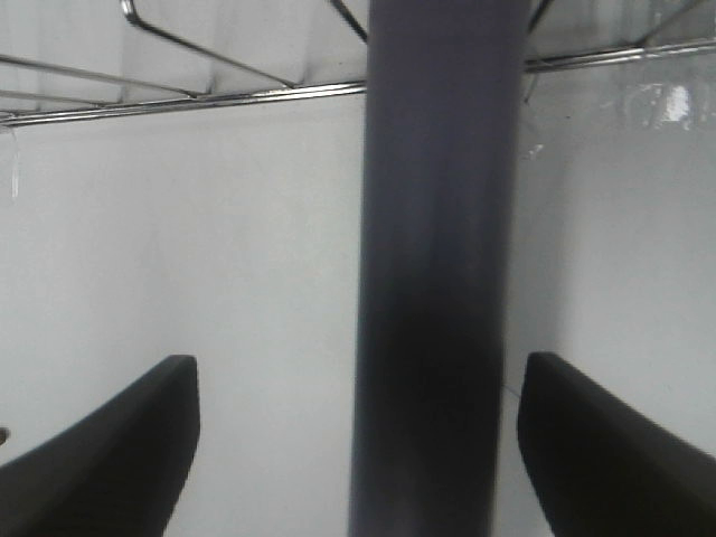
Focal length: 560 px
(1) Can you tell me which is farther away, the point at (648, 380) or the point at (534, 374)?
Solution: the point at (648, 380)
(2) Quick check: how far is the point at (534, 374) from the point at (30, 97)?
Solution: approximately 22 cm
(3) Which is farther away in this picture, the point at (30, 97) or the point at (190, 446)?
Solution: the point at (30, 97)
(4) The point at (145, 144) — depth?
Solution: approximately 22 cm
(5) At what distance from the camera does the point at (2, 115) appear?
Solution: approximately 23 cm
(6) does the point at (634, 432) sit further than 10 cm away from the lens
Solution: no
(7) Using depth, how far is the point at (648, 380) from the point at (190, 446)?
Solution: approximately 16 cm
